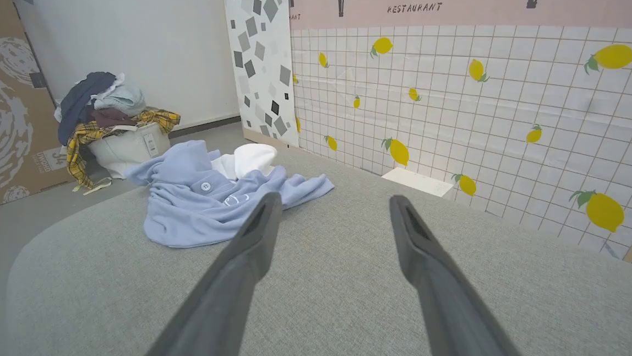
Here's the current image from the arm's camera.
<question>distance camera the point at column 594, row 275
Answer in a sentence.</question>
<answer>The camera is separated from the point at column 594, row 275 by 0.259 m.</answer>
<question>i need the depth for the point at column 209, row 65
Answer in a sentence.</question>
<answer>The distance from the camera to the point at column 209, row 65 is 1.829 m.</answer>
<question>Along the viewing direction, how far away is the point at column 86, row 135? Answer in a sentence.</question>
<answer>From where the picture was taken, the point at column 86, row 135 is about 1.167 m away.</answer>
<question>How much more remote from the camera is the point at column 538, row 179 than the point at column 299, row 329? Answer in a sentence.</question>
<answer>The range offset of the point at column 538, row 179 beyond the point at column 299, row 329 is 0.470 m.</answer>
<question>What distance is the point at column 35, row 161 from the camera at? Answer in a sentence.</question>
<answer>Along the camera's viewing axis, the point at column 35, row 161 is 1.233 m out.</answer>
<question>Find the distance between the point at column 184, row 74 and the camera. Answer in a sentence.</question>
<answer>The z-distance from the camera to the point at column 184, row 74 is 1.744 m.</answer>
